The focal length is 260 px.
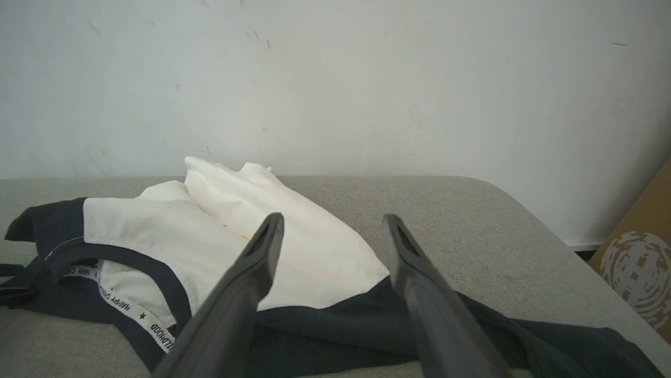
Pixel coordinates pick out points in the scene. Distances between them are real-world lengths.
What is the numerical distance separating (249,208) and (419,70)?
381mm

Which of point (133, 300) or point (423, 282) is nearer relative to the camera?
point (423, 282)

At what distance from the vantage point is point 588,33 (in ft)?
1.412

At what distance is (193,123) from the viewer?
51.3cm

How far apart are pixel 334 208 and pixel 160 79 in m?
0.412

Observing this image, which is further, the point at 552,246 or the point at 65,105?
the point at 65,105

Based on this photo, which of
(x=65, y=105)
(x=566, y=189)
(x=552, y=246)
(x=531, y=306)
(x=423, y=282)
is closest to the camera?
(x=423, y=282)

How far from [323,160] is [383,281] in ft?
1.180

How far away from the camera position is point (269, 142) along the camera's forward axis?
0.533 m

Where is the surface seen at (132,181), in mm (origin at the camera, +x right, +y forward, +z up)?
(-327, 418, 10)

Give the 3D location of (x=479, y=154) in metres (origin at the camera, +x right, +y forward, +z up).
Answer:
(0.316, 0.549, 0.072)

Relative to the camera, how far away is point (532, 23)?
0.424 meters

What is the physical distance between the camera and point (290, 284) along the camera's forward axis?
225 mm

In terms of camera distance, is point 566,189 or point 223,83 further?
point 566,189

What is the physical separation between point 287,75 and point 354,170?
231 mm

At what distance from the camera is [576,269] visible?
27.6 cm

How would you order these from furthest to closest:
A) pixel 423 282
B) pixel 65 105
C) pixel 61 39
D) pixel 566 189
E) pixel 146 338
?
pixel 566 189 > pixel 65 105 > pixel 61 39 > pixel 146 338 > pixel 423 282

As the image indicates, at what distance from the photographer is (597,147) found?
544 mm

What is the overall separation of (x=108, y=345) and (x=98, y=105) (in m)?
0.509

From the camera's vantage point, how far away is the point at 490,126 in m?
0.515

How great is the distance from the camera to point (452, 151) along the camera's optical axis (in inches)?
21.38

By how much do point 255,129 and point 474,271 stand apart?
44.5cm

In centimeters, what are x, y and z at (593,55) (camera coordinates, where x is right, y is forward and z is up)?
(48.4, 44.9, 24.6)
